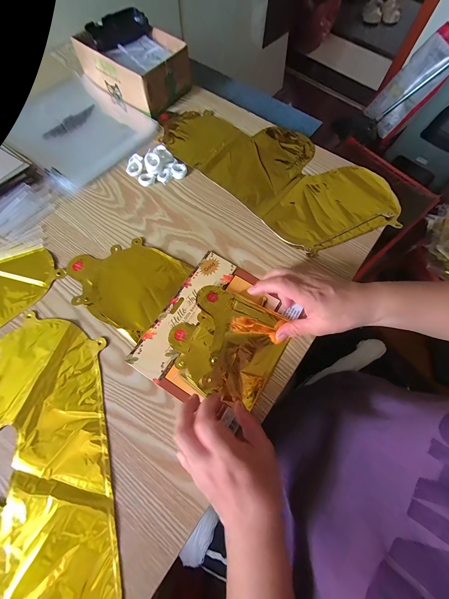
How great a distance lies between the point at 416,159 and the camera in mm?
1492

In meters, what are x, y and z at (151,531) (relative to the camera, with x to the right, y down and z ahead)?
(-0.074, 0.236, 0.248)

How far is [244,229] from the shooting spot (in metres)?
0.388

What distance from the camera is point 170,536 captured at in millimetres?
247

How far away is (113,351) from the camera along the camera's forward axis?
1.034ft

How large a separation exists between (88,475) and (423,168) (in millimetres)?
2125

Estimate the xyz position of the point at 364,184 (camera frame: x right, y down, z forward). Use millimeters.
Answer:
(239, -196, 417)

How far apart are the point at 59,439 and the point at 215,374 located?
0.191 metres

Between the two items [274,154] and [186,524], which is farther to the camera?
[274,154]

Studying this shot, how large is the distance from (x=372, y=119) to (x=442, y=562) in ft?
7.053

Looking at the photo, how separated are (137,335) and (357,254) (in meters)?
0.344

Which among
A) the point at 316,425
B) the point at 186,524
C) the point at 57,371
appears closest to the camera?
the point at 186,524

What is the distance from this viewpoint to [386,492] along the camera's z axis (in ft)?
0.635

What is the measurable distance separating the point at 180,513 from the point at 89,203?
1.469ft

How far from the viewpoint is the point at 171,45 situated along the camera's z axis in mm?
460

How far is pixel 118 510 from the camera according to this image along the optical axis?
256mm

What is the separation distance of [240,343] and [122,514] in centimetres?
22.0

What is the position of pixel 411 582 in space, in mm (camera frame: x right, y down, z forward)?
(113, 171, 147)

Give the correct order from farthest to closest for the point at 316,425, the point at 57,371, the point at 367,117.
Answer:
the point at 367,117 > the point at 316,425 > the point at 57,371

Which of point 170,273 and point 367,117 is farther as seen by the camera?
point 367,117

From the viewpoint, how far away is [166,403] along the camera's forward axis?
294mm

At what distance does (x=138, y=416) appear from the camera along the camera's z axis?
289 mm

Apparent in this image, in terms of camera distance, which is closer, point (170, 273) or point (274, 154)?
point (170, 273)
